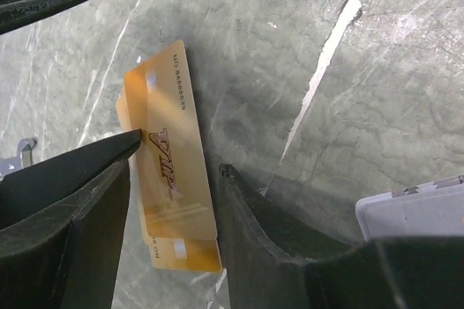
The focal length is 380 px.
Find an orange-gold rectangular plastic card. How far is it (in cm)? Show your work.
Pixel: (156, 109)
Edge pixels: (147, 59), (184, 269)
Apparent size = √((184 − 147)² + (269 − 59)²) = 213 px
Real size ≈ 10.0 cm
Depth = focal length × real size / apparent size = 380 × 10.0 / 213 = 17.8 cm
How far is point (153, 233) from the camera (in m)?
0.193
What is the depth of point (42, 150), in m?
0.335
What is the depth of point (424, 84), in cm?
9.6
